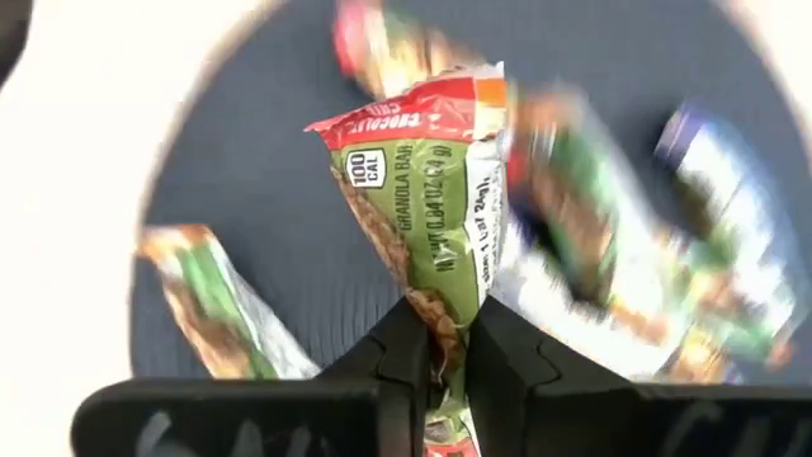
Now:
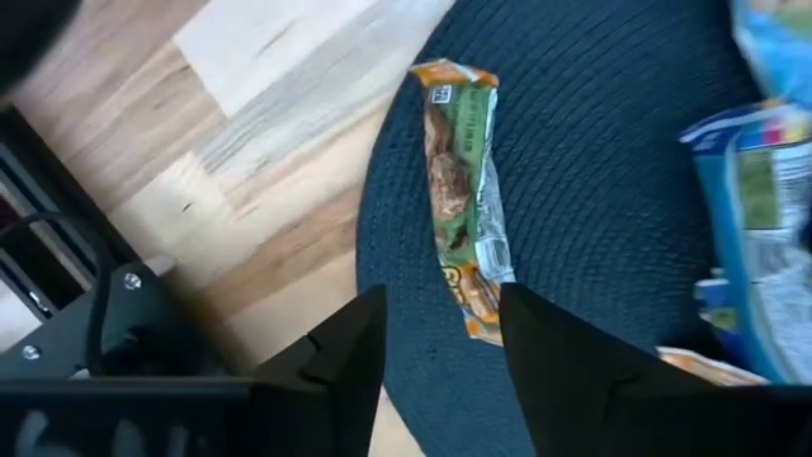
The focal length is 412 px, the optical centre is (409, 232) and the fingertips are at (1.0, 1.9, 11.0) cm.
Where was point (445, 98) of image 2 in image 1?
[178, 270]
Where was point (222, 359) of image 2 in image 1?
out of view
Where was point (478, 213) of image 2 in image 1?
[269, 358]
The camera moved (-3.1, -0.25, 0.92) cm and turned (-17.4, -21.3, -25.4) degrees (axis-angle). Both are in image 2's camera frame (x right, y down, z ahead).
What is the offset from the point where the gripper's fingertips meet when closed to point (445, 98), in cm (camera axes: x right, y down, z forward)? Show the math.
Match in image 1: (178, 270)
Lens distortion: small
Corrected for the turn = (178, 270) rotated by (17.4, 21.3, 25.4) degrees = (374, 85)
Disparity in x = 374 - 445 = -71 px
Pixels from centre = 374 - 409 = -35 px
Depth = (focal length * move right - pixels from centre * move ahead) / disparity = (412 * (-3.1) - (-35) * 0.92) / (-71) = (-1277.2 - (-32.2)) / (-71) = -1245 / (-71) = 17.5 cm
Right of the camera = (x - centre x) * depth / focal length = (445 - 409) * 17.5 / 412 = 1.5 cm
Down from the camera = (y - centre y) * depth / focal length = (98 - 232) * 17.5 / 412 = -5.7 cm
From the fingertips = (right, down, depth) - fingertips = (1.5, -5.7, 17.5) - (1.0, 1.9, 11.0) = (0.5, -7.6, 6.5) cm
Would closing now pinch that exact spot? no
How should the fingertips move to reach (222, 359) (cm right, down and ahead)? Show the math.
Match in image 1: out of view, so can't triangulate
Depth by eye ≈ 27.1 cm
Right of the camera = (x - centre x) * depth / focal length = (222 - 409) * 27.1 / 412 = -12.3 cm
Down from the camera = (y - centre y) * depth / focal length = (359 - 232) * 27.1 / 412 = 8.4 cm
From the fingertips = (right, down, depth) - fingertips = (-12.3, 8.4, 27.1) - (1.0, 1.9, 11.0) = (-13.3, 6.5, 16.1) cm
Would closing now pinch that exact spot? no
